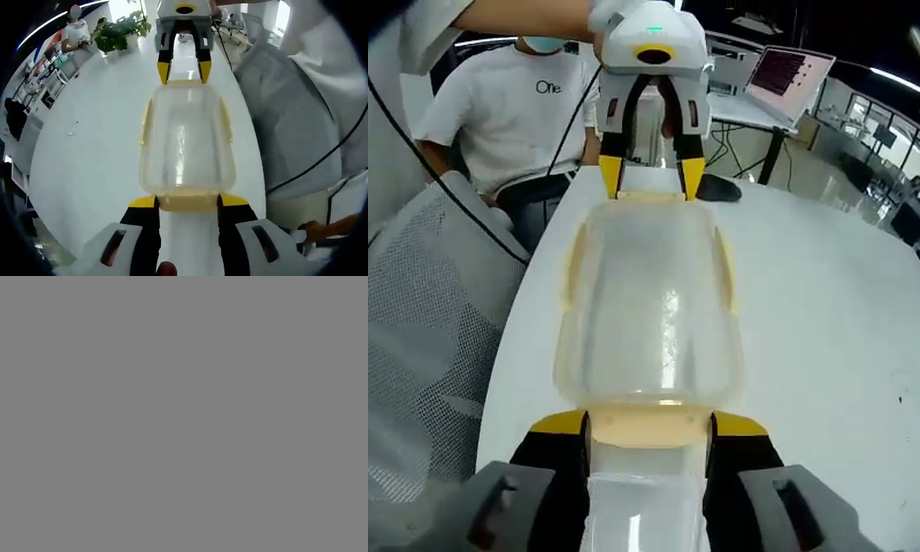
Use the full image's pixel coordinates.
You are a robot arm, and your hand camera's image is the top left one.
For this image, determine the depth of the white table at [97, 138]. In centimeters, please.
The white table at [97, 138] sits about 27.8 cm away.
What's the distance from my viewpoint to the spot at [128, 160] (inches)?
Roughly 9.8 in from the viewpoint.
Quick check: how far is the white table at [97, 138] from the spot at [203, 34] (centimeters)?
Roughly 35.5 cm.
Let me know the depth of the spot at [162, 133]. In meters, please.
That's 0.210 m.
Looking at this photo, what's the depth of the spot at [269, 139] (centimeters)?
Its depth is about 25.4 cm.
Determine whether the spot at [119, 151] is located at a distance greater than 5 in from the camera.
Yep.
